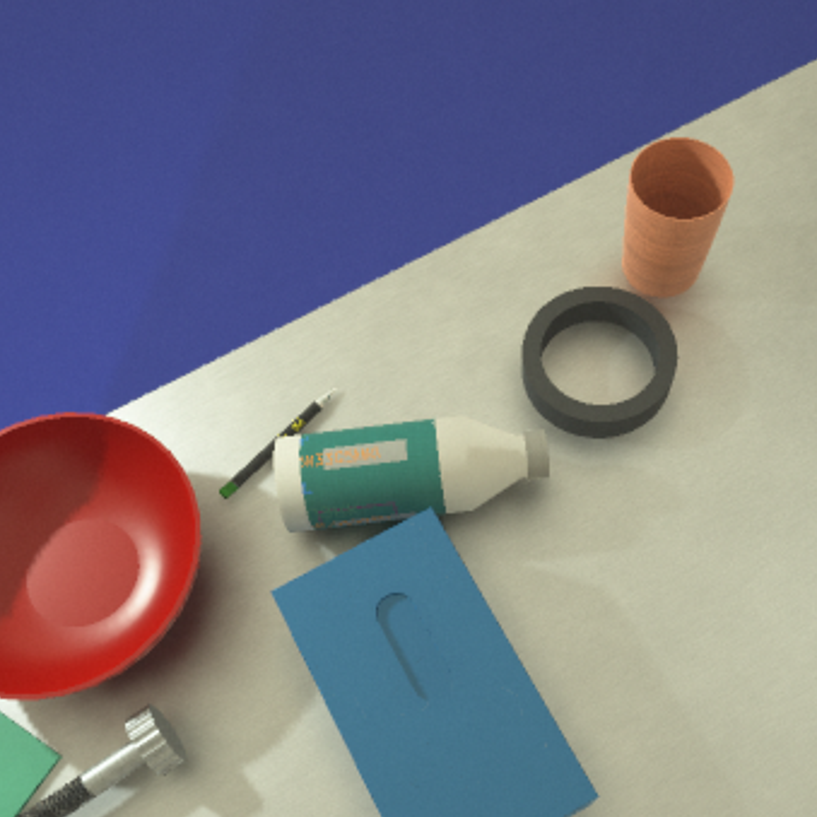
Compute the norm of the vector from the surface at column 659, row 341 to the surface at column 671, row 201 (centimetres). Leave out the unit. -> 10.4
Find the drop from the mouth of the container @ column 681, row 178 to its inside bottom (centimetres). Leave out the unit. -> 8.6
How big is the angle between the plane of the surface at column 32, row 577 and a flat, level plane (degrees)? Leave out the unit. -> 2
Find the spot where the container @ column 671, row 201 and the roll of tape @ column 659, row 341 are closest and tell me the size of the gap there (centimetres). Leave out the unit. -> 1.7
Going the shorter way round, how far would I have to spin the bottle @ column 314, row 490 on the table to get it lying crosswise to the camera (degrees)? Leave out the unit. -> 5
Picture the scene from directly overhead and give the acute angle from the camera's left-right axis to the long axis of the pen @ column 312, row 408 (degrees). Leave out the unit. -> 46
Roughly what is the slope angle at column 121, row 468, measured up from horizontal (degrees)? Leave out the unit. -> 44
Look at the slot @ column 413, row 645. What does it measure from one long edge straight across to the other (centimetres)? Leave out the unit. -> 2.2
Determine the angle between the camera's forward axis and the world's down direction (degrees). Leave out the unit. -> 27
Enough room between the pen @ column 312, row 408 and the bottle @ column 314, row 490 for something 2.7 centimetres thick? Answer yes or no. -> No
